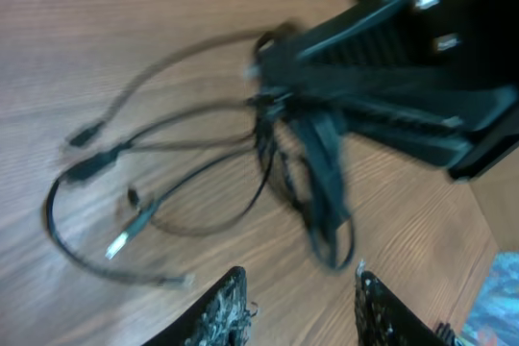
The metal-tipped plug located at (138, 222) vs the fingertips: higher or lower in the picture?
higher

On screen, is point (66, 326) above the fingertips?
no

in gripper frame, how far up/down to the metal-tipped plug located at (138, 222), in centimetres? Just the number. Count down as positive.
12.9

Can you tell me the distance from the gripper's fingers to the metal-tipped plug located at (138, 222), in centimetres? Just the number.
31.1

